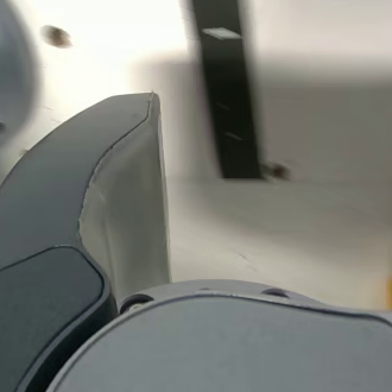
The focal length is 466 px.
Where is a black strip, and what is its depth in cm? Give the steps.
Pixel: (218, 23)
Endpoints: (194, 20), (240, 13)
Apparent size = sqrt((240 - 194)**2 + (20 - 13)**2) = 47 px
True size ~ 1.6 cm
Depth = focal length * true size / apparent size = 466 * 1.6 / 47 = 15.9 cm
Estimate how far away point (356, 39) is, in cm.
14.9
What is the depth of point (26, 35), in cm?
17.9
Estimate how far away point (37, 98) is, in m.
0.198
